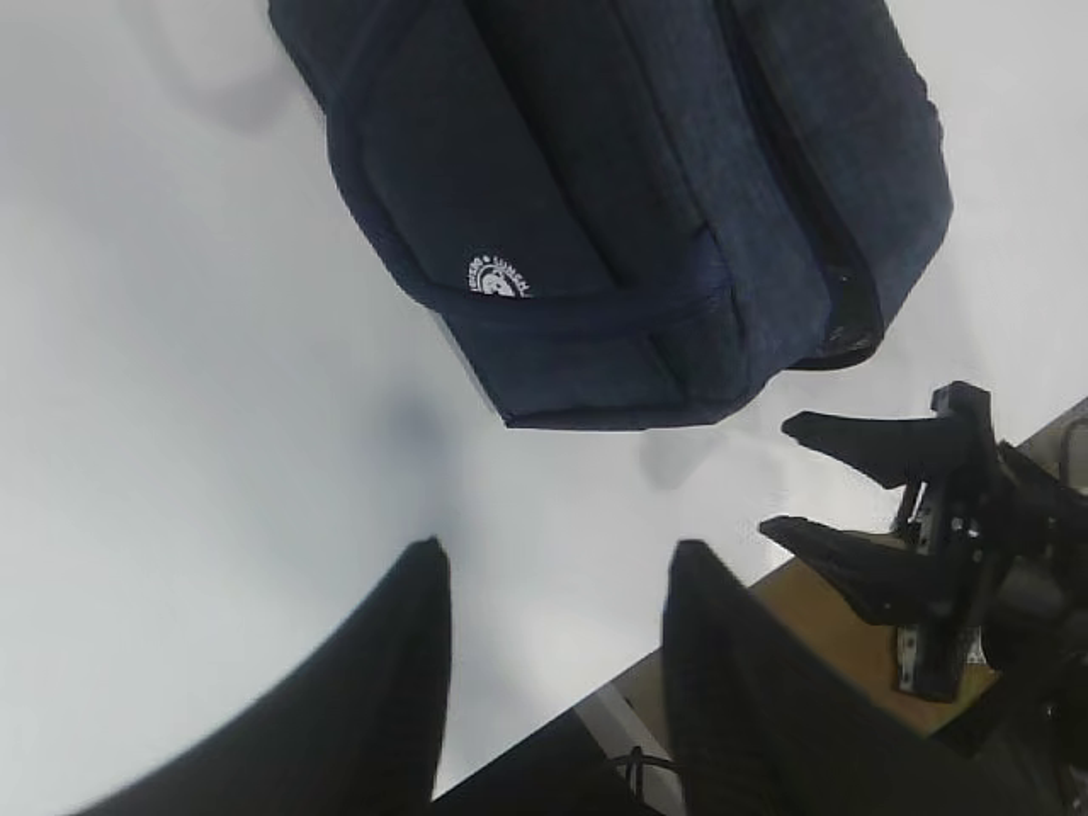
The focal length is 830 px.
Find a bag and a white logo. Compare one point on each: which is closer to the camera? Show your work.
Bag: pixel (655, 204), depth ≈ 24.9 cm
White logo: pixel (493, 276), depth ≈ 29.6 cm
Compare the depths: 24.9 < 29.6
Closer to the camera: bag
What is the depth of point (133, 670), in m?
0.34
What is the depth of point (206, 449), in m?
0.35
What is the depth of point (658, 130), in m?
0.24
